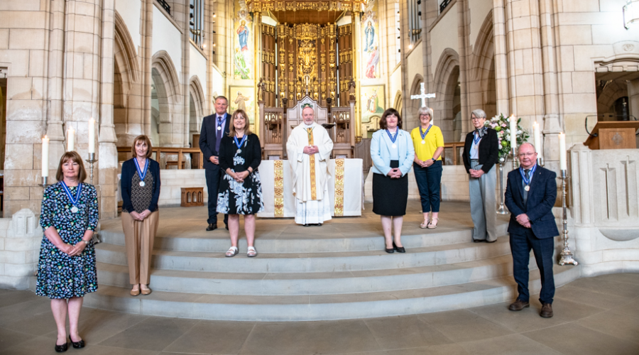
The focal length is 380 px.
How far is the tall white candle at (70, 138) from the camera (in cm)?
418.8
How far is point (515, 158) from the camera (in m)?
5.115
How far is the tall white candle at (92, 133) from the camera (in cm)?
431.2
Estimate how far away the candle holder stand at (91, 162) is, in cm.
430.1
